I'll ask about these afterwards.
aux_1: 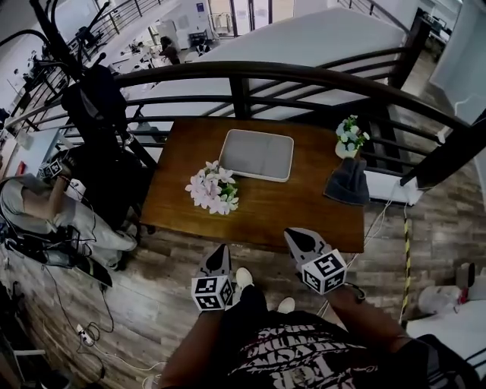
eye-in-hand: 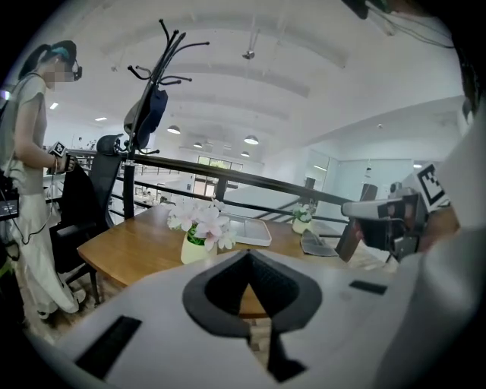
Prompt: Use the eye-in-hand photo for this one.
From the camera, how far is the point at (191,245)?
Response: 0.26 metres

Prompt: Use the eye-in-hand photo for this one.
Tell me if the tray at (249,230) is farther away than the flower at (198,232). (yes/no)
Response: Yes

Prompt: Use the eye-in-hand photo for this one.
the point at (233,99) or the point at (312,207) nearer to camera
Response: The point at (312,207)

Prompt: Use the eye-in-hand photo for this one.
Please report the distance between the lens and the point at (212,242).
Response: 0.23 metres

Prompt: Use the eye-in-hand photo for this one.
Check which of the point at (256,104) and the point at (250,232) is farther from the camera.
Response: The point at (256,104)

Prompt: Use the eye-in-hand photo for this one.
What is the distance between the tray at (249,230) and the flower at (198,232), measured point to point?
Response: 0.36 metres

